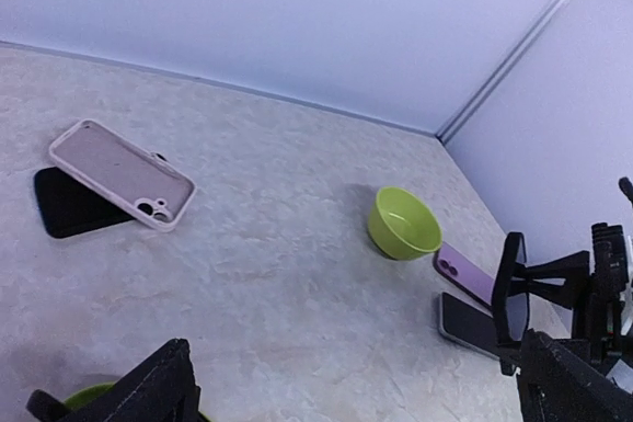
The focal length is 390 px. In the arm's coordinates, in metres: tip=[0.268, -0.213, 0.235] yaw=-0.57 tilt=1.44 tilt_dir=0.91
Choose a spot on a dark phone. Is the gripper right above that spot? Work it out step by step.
Dark phone: pixel (71, 208)
Where the gripper would land: below the picture
Offset right in the picture ≈ -0.161 m
Offset up in the picture ≈ 0.168 m
Picture right, in the arm's axes = (cos(yaw), sin(yaw)) = (cos(-0.57), sin(-0.57)) = (0.842, -0.540)
Picture up, in the arm's axes = (-sin(yaw), cos(yaw)) = (0.540, 0.842)
Move = offset right × picture right + offset up × picture up = -0.161 × (0.842, -0.540) + 0.168 × (0.540, 0.842) = (-0.045, 0.228) m
Goal = tip + move = (0.268, -0.213) + (-0.045, 0.228) = (0.223, 0.015) m
Length of the move = √((-0.045)² + 0.228²) = 0.232 m
Lined up (within 0.02 m)? 0.232 ≥ 0.02, so no
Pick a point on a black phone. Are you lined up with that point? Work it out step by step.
Black phone: pixel (465, 326)
Where the gripper would land: below the picture
Offset right in the picture ≈ 0.321 m
Offset up in the picture ≈ 0.221 m
Picture right, in the arm's axes = (cos(yaw), sin(yaw)) = (cos(-0.57), sin(-0.57)) = (0.842, -0.540)
Picture up, in the arm's axes = (-sin(yaw), cos(yaw)) = (0.540, 0.842)
Move = offset right × picture right + offset up × picture up = 0.321 × (0.842, -0.540) + 0.221 × (0.540, 0.842) = (0.390, 0.013) m
Goal = tip + move = (0.268, -0.213) + (0.390, 0.013) = (0.658, -0.200) m
Length of the move = √(0.390² + 0.013²) = 0.390 m
Lined up (within 0.02 m)? 0.390 ≥ 0.02, so no
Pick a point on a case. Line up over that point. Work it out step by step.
Case: pixel (133, 178)
Where the gripper would land: below the picture
Offset right in the picture ≈ -0.124 m
Offset up in the picture ≈ 0.228 m
Picture right, in the arm's axes = (cos(yaw), sin(yaw)) = (cos(-0.57), sin(-0.57)) = (0.842, -0.540)
Picture up, in the arm's axes = (-sin(yaw), cos(yaw)) = (0.540, 0.842)
Move = offset right × picture right + offset up × picture up = -0.124 × (0.842, -0.540) + 0.228 × (0.540, 0.842) = (0.019, 0.259) m
Goal = tip + move = (0.268, -0.213) + (0.019, 0.259) = (0.287, 0.046) m
Length of the move = √(0.019² + 0.259²) = 0.260 m
Already lined up (within 0.02 m)? 0.260 ≥ 0.02, so no
